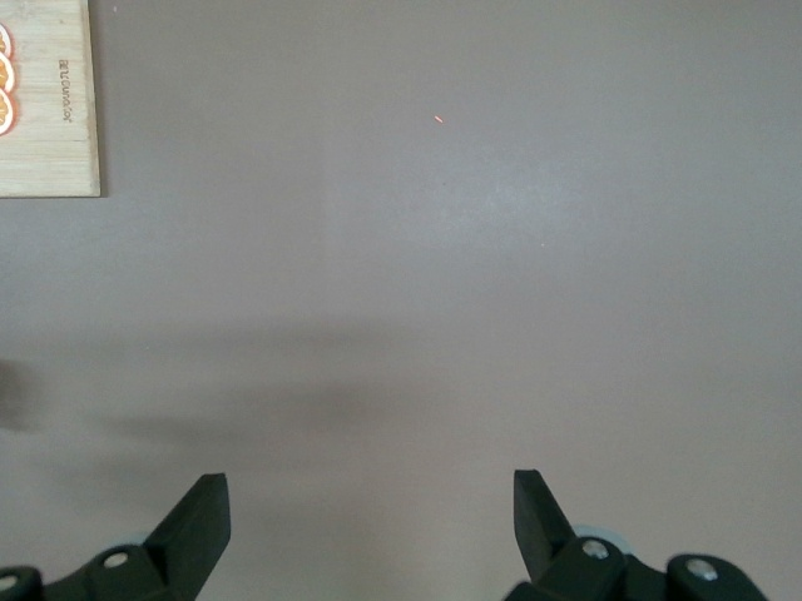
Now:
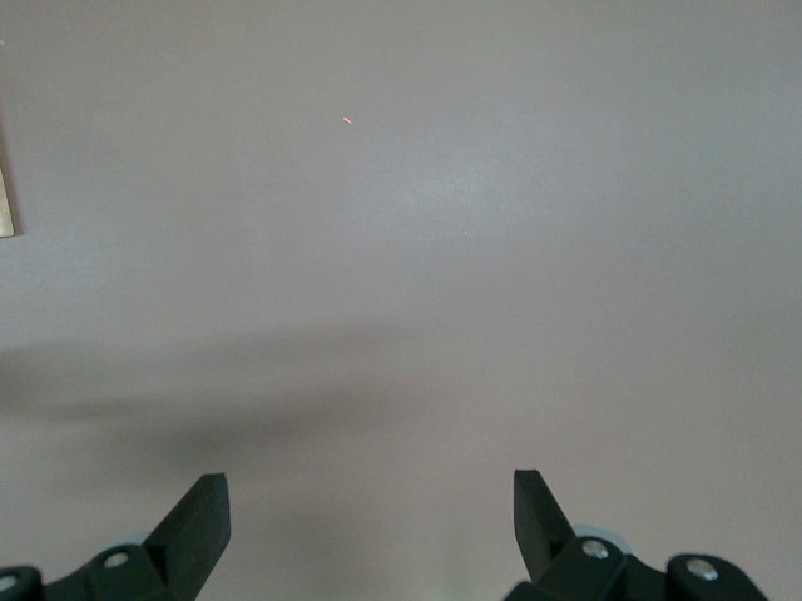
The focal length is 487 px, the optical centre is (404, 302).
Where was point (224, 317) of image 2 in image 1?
[292, 300]
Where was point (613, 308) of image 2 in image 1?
[682, 338]
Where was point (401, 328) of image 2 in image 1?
[466, 332]
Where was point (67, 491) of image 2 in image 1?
[116, 452]
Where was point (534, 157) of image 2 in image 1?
[621, 176]
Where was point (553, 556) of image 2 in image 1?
on the gripper
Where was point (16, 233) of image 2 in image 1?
[102, 194]
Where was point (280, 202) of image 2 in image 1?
[361, 192]
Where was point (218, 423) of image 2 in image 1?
[272, 405]
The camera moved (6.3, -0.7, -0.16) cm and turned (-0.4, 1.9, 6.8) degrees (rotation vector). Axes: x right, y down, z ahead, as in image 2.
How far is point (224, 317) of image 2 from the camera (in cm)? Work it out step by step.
Match in image 1: (292, 300)
Lens distortion: small
Without the rotation = (292, 300) rotated by (0.4, -1.9, -6.8) degrees = (275, 311)
Disparity in x = 275 - 224 = 51 px
Pixels from centre = 275 - 404 = -129 px
Depth = (focal length * move right - pixels from centre * move ahead) / disparity = (487 * 6.3 - (-129) * (-0.16)) / 51 = (3068.1 - 20.64) / 51 = 3047.46 / 51 = 59.8 cm
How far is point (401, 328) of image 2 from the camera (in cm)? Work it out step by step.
Match in image 1: (466, 332)
Lens distortion: small
Without the rotation = (466, 332) rotated by (0.4, -1.9, -6.8) degrees = (453, 322)
Disparity in x = 453 - 401 = 52 px
Pixels from centre = 453 - 404 = 49 px
Depth = (focal length * move right - pixels from centre * move ahead) / disparity = (487 * 6.3 - 49 * (-0.16)) / 52 = (3068.1 - (-7.84)) / 52 = 3075.94 / 52 = 59.2 cm
